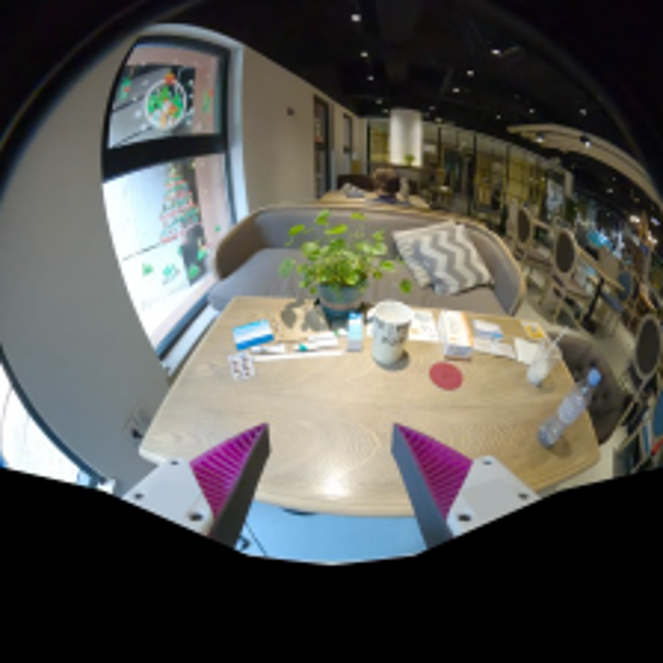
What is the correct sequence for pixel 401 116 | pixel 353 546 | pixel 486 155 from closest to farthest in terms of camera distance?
1. pixel 353 546
2. pixel 401 116
3. pixel 486 155

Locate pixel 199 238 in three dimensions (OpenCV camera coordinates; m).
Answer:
(-0.860, -0.592, 1.434)

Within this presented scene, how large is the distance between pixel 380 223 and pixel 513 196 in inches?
231.91

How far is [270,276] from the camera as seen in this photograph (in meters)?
1.376

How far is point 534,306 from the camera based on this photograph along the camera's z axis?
7.405 feet

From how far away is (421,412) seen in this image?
508mm

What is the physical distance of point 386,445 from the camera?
452 millimetres

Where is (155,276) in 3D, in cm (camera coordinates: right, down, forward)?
(-93.4, -28.0, 110.1)

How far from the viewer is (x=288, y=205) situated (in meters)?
1.652

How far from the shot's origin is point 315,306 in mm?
749

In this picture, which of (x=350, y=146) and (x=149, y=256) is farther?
(x=350, y=146)

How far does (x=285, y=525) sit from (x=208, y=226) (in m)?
1.786

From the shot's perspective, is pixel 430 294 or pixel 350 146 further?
pixel 350 146

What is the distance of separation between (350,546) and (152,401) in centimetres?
103.8

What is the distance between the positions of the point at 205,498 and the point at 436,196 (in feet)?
18.421

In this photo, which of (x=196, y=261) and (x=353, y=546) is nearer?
(x=353, y=546)

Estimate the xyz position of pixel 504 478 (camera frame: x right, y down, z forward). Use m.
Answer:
(0.070, 0.060, 0.074)

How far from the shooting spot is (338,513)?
351 mm

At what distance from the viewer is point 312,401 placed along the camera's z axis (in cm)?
53.8

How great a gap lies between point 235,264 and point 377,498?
145.8 centimetres

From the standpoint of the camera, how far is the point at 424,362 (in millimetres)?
627

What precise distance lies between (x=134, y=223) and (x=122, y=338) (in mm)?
584

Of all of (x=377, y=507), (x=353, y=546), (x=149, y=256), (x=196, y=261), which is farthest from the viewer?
(x=196, y=261)
